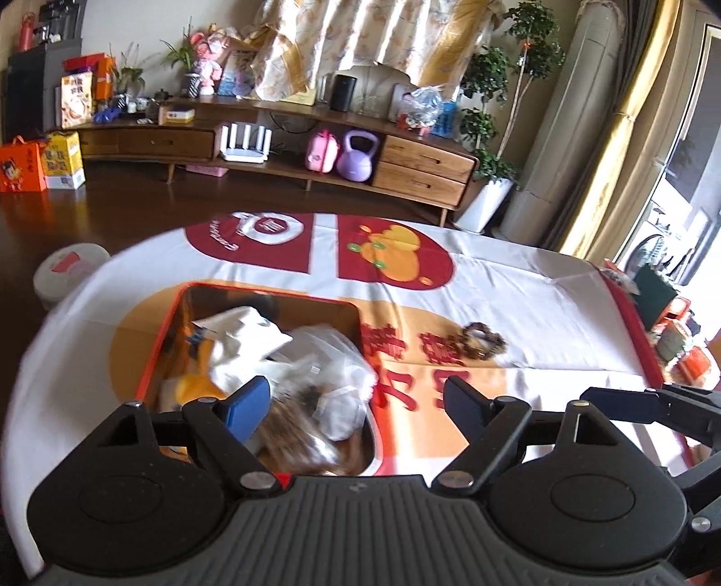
the spot at column 592, row 306 → the spot at column 454, row 67 length (metres) ... 1.526
the spot at column 528, row 391 camera depth (metres) ... 0.383
measured distance the spot at column 583, row 311 to the spot at column 198, row 43 (metres) ... 2.035
distance camera to the spot at column 592, row 306 (metres) ... 0.592
the spot at column 344, row 153 distance to camera (metres) ... 1.604
estimated depth of the spot at column 198, row 43 (metres) ... 1.259
closer to camera (the spot at column 454, row 67 vs the spot at column 583, row 311) ... spot at column 583, row 311
